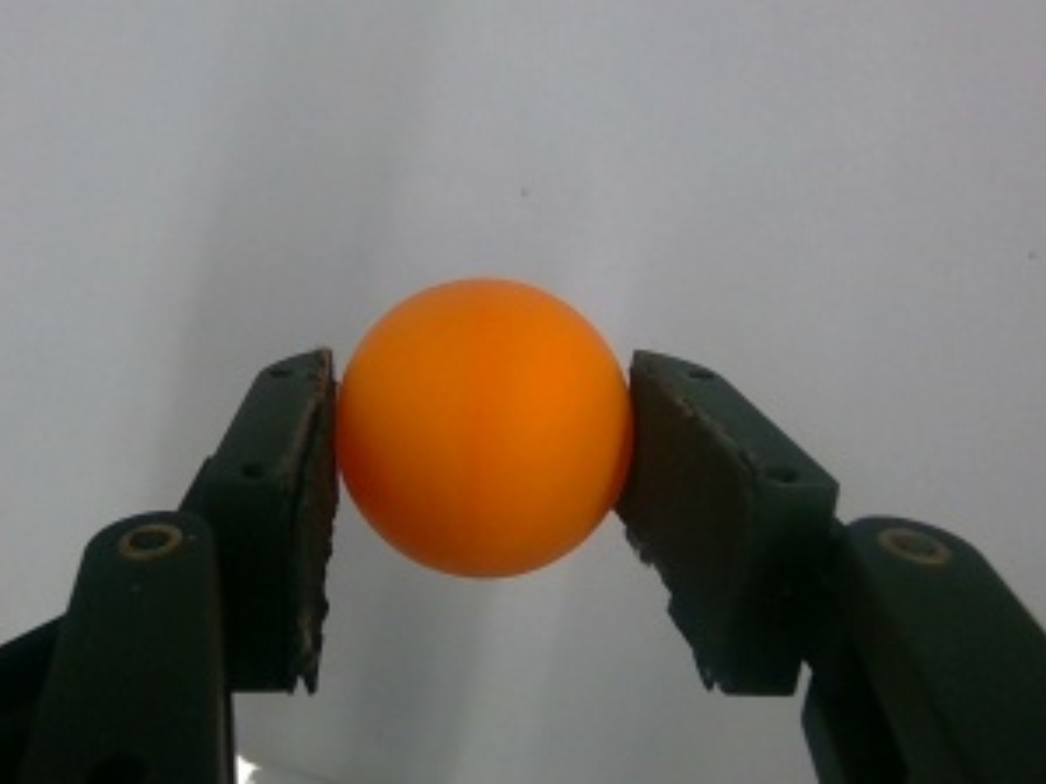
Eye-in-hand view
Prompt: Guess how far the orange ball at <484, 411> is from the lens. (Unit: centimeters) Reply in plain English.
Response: The range from the camera to the orange ball at <484, 411> is 8.2 centimeters.

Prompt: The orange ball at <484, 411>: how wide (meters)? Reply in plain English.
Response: The estimated width of the orange ball at <484, 411> is 0.036 meters.

